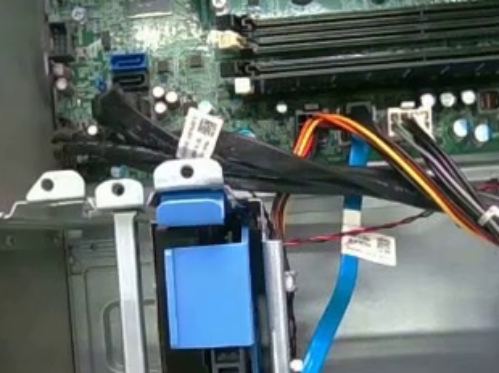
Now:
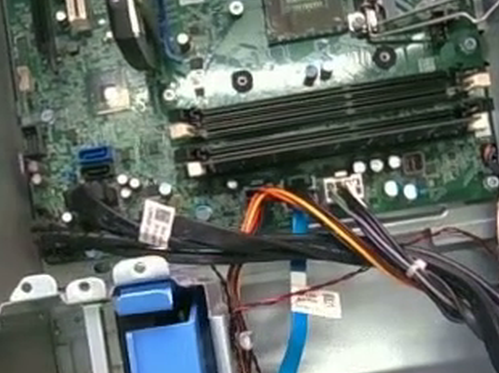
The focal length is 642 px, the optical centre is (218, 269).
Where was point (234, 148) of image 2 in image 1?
[287, 67]
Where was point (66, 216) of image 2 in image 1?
[92, 129]
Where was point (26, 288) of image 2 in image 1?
[47, 186]
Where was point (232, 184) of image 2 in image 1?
[282, 107]
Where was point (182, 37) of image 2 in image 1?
out of view
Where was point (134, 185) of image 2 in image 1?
[170, 100]
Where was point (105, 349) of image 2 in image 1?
[136, 271]
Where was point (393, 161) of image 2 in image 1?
[467, 96]
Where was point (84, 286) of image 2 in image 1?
[117, 190]
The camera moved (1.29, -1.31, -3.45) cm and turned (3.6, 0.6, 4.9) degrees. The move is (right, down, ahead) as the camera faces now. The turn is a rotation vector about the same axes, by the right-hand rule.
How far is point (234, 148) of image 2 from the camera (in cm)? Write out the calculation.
In image 1: (287, 67)
Lens distortion: small
Corrected for the turn = (287, 67) rotated by (-3.6, -0.6, -4.9) degrees = (264, 106)
Parallax in y = 106 - 148 = -42 px
Pixels from centre = 106 - 269 = -163 px
Depth = (focal length × move down - pixels from centre × move ahead) / parallax = (642 × (-1.31) - (-163) × (-3.45)) / (-42) = (-841.02 - 562.35) / (-42) = -1403.37 / (-42) = 33.4 cm
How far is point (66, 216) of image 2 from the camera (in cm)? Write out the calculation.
In image 1: (92, 129)
Lens distortion: small
Corrected for the turn = (92, 129) rotated by (-3.6, -0.6, -4.9) degrees = (77, 182)
Parallax in y = 182 - 216 = -34 px
Pixels from centre = 182 - 269 = -87 px
Depth = (focal length × move down - pixels from centre × move ahead) / parallax = (642 × (-1.31) - (-87) × (-3.45)) / (-34) = (-841.02 - 300.15) / (-34) = -1141.17 / (-34) = 33.6 cm
